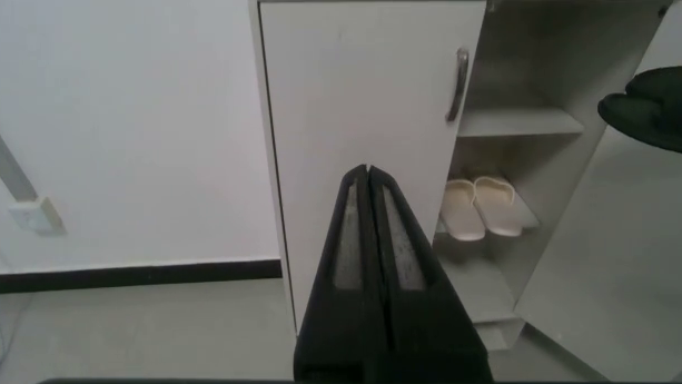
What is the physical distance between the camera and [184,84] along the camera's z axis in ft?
2.339

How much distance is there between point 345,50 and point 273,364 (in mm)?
761

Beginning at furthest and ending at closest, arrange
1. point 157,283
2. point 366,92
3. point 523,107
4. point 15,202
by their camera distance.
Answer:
point 157,283
point 15,202
point 523,107
point 366,92

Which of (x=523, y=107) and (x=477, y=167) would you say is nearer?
(x=523, y=107)

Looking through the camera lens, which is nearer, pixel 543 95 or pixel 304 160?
pixel 304 160

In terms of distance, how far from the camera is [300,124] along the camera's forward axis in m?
0.464

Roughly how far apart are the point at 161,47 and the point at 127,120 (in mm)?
179

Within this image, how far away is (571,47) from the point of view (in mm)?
633

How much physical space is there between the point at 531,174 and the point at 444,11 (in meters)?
0.491

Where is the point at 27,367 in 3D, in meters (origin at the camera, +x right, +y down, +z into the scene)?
(-0.752, 0.422, 0.868)

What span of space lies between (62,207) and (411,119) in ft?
2.796

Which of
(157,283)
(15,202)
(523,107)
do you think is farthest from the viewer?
(157,283)

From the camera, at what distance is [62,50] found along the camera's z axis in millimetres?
662

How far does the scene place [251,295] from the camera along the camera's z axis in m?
1.013

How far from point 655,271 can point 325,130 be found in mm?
570

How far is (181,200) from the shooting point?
0.877m

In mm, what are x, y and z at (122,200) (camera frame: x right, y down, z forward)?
(-519, 21, 862)

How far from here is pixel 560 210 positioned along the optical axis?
673mm

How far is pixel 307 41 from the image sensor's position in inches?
16.01

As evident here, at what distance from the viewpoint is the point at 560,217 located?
2.205ft

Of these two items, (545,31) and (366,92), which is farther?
(545,31)

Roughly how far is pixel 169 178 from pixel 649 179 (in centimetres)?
89.9

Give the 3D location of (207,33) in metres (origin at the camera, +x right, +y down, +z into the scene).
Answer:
(-0.245, -0.289, 0.667)
